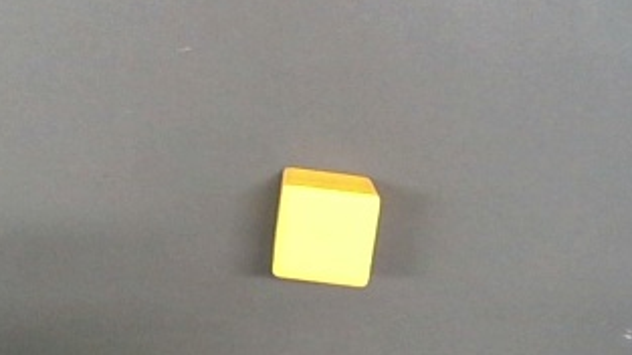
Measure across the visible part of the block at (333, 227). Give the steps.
True span ~ 5.1 cm
Opposite edges: (277, 221), (375, 233)
Span in the image = sqrt((375 - 277)**2 + (233 - 221)**2) = 99 px
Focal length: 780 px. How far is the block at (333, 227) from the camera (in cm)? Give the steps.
Depth = focal length * true span / span in the image = 780 * 5.1 / 99 = 40.2 cm
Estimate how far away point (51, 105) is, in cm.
44.6
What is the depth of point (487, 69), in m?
0.435
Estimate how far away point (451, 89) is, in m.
0.437
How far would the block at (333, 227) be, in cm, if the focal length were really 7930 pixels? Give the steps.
Depth = focal length * true span / span in the image = 7930 * 5.1 / 99 = 408.5 cm
